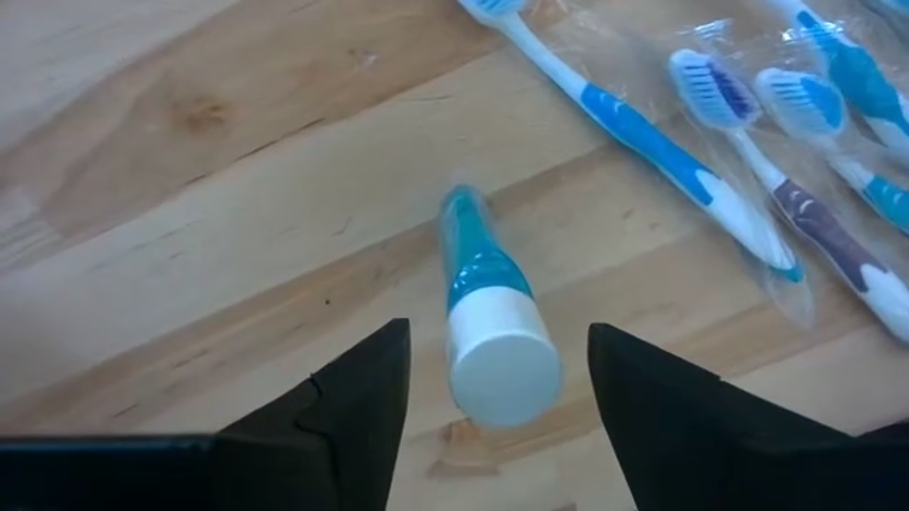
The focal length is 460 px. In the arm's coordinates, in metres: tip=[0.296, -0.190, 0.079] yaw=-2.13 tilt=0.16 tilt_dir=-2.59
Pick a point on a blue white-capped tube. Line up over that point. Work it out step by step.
Blue white-capped tube: pixel (503, 354)
Spot straight below the gripper: (500, 340)
Error right in the picture ≈ -0.005 m
Error up in the picture ≈ 0.010 m (measured in the arm's xy plane; from this camera angle, the point appears below the landing spot)
Picture right, in the arm's axes = (cos(yaw), sin(yaw)) = (cos(-2.13), sin(-2.13)) = (-0.531, -0.848)
Picture up, in the arm's axes = (-sin(yaw), cos(yaw)) = (0.848, -0.531)
Move = error right × picture right + error up × picture up = -0.005 × (-0.531, -0.848) + 0.010 × (0.848, -0.531) = (0.011, -0.001) m
Target = tip + move = (0.296, -0.190) + (0.011, -0.001) = (0.307, -0.191) m
Length of the move = √(0.011² + (-0.001)²) = 0.011 m
Already lined up (within 0.02 m)? 0.011 < 0.02, so yes
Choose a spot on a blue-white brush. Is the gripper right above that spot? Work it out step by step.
Blue-white brush: pixel (806, 107)
Spot straight below the gripper: (500, 340)
Error right in the picture ≈ 0.107 m
Error up in the picture ≈ 0.047 m
Picture right, in the arm's axes = (cos(yaw), sin(yaw)) = (cos(-2.13), sin(-2.13)) = (-0.531, -0.848)
Picture up, in the arm's axes = (-sin(yaw), cos(yaw)) = (0.848, -0.531)
Move = error right × picture right + error up × picture up = 0.107 × (-0.531, -0.848) + 0.047 × (0.848, -0.531) = (-0.017, -0.116) m
Target = tip + move = (0.296, -0.190) + (-0.017, -0.116) = (0.279, -0.306) m
Length of the move = √((-0.017)² + (-0.116)²) = 0.117 m
Lined up (within 0.02 m)? 0.117 ≥ 0.02, so no
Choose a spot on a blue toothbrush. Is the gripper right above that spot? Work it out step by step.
Blue toothbrush: pixel (872, 94)
Spot straight below the gripper: (500, 340)
Error right in the picture ≈ 0.134 m
Error up in the picture ≈ 0.050 m
Picture right, in the arm's axes = (cos(yaw), sin(yaw)) = (cos(-2.13), sin(-2.13)) = (-0.531, -0.848)
Picture up, in the arm's axes = (-sin(yaw), cos(yaw)) = (0.848, -0.531)
Move = error right × picture right + error up × picture up = 0.134 × (-0.531, -0.848) + 0.050 × (0.848, -0.531) = (-0.029, -0.140) m
Target = tip + move = (0.296, -0.190) + (-0.029, -0.140) = (0.267, -0.330) m
Length of the move = √((-0.029)² + (-0.140)²) = 0.143 m
Lined up (within 0.02 m)? 0.143 ≥ 0.02, so no
